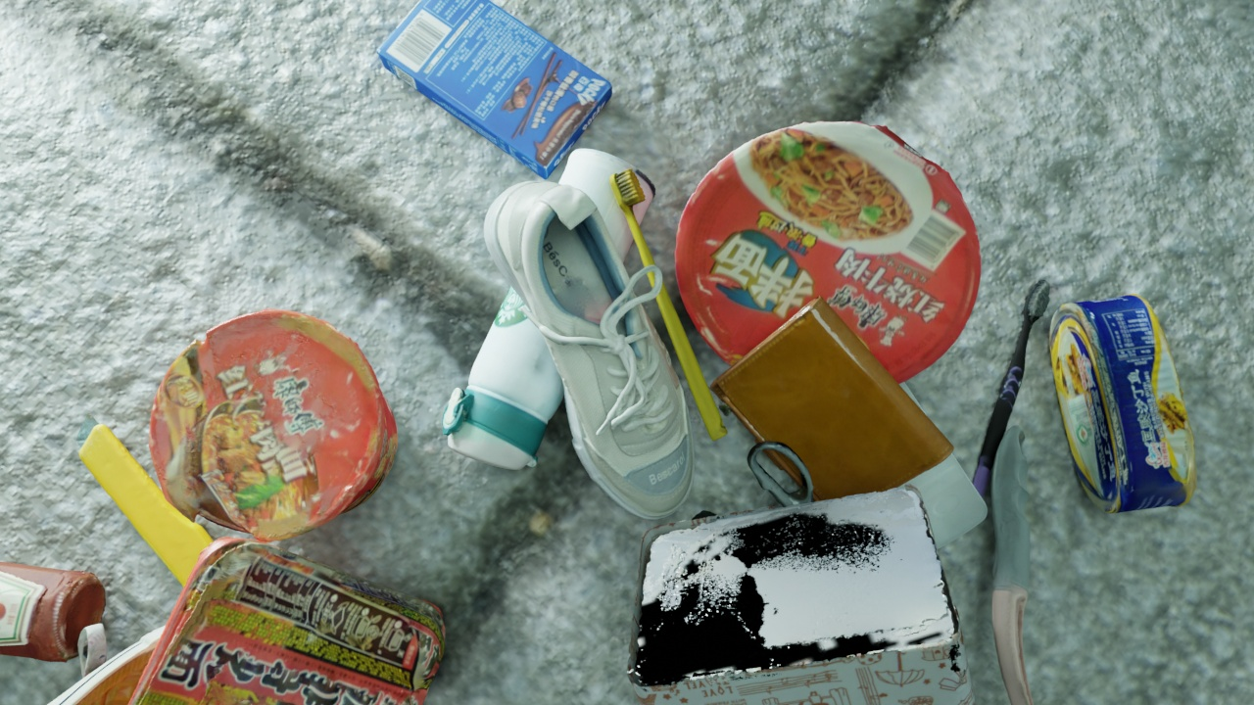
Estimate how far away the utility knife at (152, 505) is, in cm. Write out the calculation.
Opposite edges: (88, 431), (197, 562)
True span parallel to the image plane: about 11.6 cm
Span in the image = sqrt((197 - 88)^2 + (562 - 431)^2) = 170 px
Focal length: about 900 px
Distance = focal length * true span / span in the image = 900 * 11.6 / 170 = 61.4 cm
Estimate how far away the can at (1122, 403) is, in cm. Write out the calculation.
Opposite edges: (1096, 300), (1148, 508)
True span parallel to the image plane: about 14.7 cm
Span in the image = sqrt((1148 - 1096)^2 + (508 - 300)^2) = 214 px
Distance = focal length * true span / span in the image = 900 * 14.7 / 214 = 61.8 cm
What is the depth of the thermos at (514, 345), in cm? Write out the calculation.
Opposite edges: (615, 155), (480, 462)
True span parallel to the image plane: about 23.1 cm
Span in the image = sqrt((615 - 480)^2 + (462 - 155)^2) = 335 px
Distance = focal length * true span / span in the image = 900 * 23.1 / 335 = 62.1 cm
